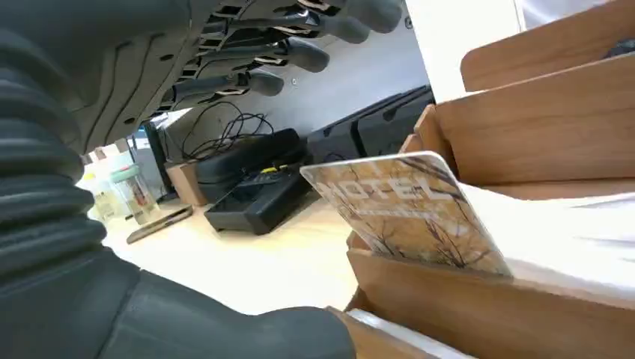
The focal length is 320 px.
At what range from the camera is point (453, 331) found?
0.110 metres

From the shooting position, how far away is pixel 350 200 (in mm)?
106

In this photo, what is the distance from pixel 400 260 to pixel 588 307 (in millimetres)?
54

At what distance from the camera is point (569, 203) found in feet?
0.432

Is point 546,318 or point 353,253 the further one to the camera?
point 353,253

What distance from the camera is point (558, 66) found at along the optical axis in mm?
153

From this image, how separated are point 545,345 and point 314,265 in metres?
0.237

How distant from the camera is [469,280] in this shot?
0.096 m

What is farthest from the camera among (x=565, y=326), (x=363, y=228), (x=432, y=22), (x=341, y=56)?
(x=341, y=56)

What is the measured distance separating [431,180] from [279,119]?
68.3cm

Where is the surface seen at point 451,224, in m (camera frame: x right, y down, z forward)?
(0.034, 0.010, 0.087)

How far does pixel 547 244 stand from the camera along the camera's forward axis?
0.400ft

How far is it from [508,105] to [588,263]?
0.075 m

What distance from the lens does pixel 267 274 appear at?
1.083 feet

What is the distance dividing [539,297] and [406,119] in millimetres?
247

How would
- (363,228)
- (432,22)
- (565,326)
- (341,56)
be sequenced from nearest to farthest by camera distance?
(565,326) < (363,228) < (432,22) < (341,56)

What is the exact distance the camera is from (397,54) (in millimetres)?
495

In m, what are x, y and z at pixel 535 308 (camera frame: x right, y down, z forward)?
(0.055, 0.032, 0.084)

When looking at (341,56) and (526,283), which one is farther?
(341,56)

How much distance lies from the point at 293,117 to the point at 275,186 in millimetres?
272

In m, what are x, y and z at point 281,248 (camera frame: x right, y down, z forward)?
(-0.050, 0.074, 0.375)

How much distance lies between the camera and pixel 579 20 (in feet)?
0.466

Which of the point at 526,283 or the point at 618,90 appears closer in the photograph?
the point at 526,283
